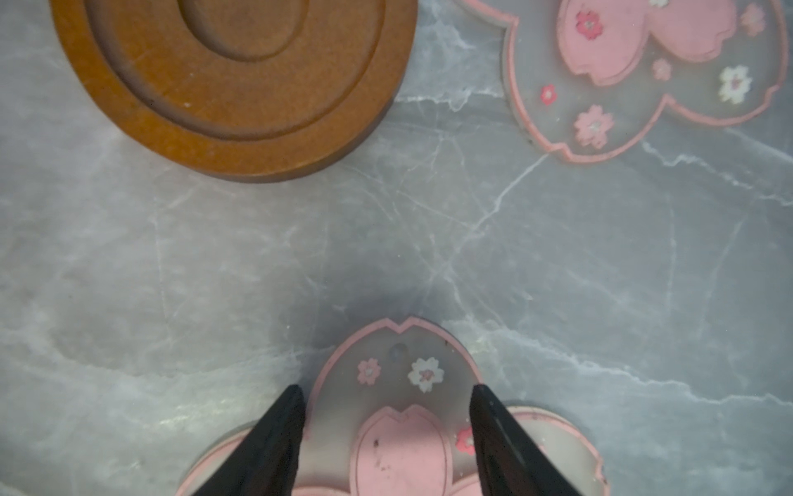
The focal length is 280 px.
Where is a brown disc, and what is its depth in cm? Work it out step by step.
Pixel: (252, 88)
Edge pixels: (87, 90), (396, 90)
Apparent size = 396 − 87 = 309 px
Actual size ≈ 9.3 cm
Depth = focal length × actual size ÷ apparent size = 280 × 9.3 ÷ 309 = 8.4 cm
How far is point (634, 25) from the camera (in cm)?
10.9
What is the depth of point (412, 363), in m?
0.103
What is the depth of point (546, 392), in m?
0.107
